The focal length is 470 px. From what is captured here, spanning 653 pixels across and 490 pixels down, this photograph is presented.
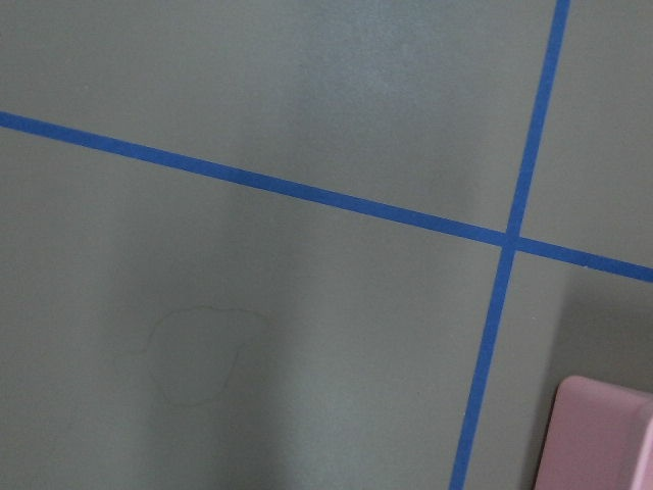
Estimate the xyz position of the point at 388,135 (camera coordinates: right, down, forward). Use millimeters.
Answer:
(42, -76, 330)

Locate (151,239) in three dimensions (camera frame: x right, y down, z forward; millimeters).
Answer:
(-121, -3, 324)

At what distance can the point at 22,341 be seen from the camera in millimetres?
320

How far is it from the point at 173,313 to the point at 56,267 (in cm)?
8.5

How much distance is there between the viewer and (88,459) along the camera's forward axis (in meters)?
0.32

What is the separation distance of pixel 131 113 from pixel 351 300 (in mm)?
199

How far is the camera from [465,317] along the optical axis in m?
0.33

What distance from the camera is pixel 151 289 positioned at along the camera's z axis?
0.32 m

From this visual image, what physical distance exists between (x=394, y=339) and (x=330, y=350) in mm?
45

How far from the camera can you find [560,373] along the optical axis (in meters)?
0.33

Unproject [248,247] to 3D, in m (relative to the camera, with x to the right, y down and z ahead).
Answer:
(-0.055, 0.003, 0.326)

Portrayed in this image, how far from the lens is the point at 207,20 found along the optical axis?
1.074 feet

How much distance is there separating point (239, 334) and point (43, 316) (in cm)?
13.3

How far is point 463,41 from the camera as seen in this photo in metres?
0.33

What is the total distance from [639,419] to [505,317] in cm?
10.5

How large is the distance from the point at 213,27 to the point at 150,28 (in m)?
0.04

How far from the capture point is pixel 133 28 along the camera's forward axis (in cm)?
32.5

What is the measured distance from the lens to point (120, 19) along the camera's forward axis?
1.067ft
